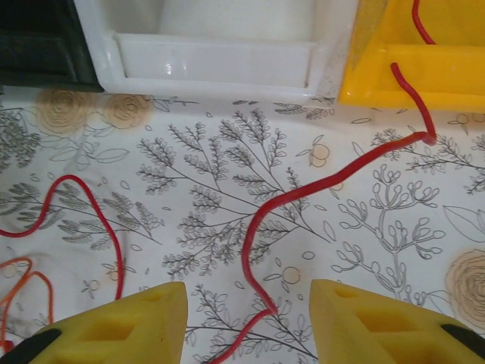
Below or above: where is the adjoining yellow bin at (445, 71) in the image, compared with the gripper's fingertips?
above
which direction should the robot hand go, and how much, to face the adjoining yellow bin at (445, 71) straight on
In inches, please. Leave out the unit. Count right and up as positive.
[3.4, 2.4]
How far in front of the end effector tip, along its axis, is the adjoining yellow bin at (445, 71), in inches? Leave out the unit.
2.6
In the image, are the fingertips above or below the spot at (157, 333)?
above
